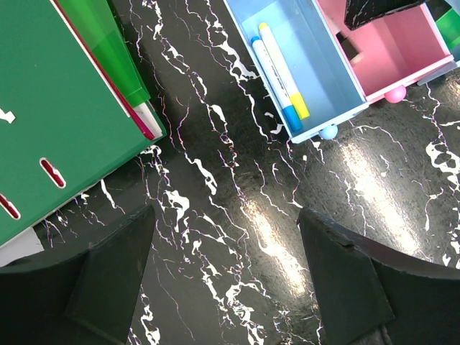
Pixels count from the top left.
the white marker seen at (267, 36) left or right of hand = right
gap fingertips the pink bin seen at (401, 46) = 11 inches
